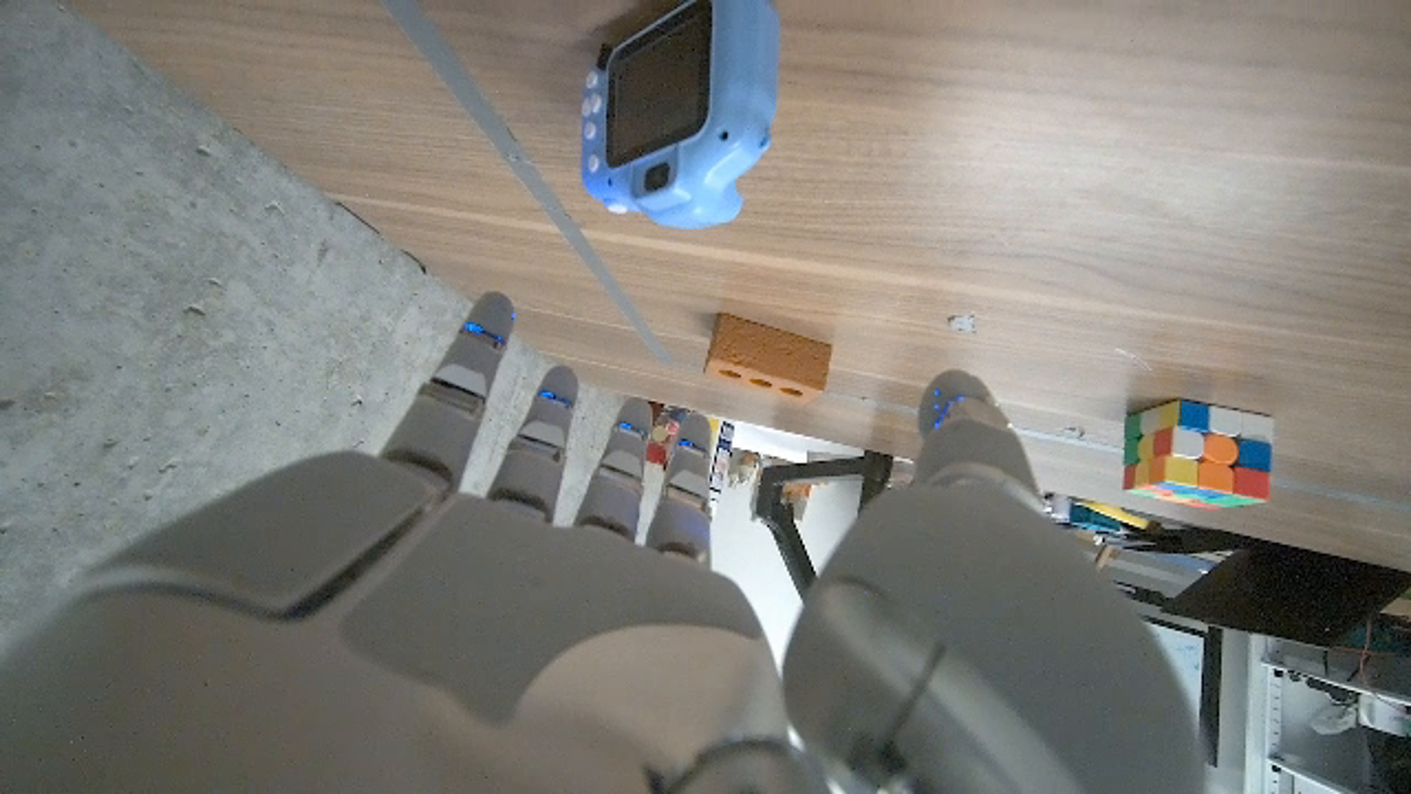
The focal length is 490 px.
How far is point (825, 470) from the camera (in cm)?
89.8
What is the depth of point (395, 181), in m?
0.341
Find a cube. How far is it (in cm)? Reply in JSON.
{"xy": [1198, 448], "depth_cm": 32.8}
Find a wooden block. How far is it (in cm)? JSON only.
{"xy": [761, 356], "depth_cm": 40.2}
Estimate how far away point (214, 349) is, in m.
0.346
